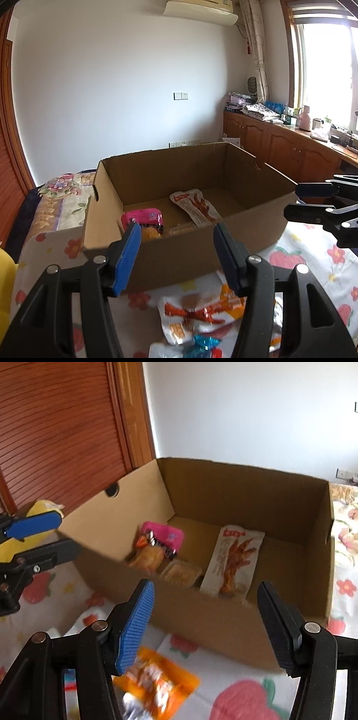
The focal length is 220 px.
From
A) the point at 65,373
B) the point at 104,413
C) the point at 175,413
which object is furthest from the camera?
the point at 175,413

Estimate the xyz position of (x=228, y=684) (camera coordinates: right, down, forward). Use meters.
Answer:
(0.047, 0.151, 0.190)

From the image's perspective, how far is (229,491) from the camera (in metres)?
0.34

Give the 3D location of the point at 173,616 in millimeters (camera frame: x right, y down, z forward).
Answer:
(-6, 71, 200)

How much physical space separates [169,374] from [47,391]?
1.40 meters

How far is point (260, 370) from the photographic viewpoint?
1.22 meters

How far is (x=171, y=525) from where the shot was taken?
424mm

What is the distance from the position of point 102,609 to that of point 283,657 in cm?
27.1

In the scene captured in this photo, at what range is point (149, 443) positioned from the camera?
80.40 inches

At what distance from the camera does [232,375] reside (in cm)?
135.0

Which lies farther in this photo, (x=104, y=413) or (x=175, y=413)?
(x=175, y=413)

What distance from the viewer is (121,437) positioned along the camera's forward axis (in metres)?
1.05

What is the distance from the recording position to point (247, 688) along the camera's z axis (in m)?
0.18

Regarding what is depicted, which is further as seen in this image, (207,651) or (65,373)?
(65,373)

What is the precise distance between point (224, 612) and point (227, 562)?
162mm

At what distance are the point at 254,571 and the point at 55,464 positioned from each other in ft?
2.83

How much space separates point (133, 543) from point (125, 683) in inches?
9.00

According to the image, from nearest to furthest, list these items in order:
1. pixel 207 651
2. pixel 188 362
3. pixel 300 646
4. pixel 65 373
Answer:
1. pixel 300 646
2. pixel 207 651
3. pixel 65 373
4. pixel 188 362

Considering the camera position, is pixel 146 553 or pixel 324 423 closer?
pixel 146 553

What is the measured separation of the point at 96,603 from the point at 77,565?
0.216 feet

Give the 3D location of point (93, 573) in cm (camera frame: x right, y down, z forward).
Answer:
(-10.4, 4.0, 25.0)

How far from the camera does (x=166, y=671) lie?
7.91 inches

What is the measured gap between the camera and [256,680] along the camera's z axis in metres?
0.19
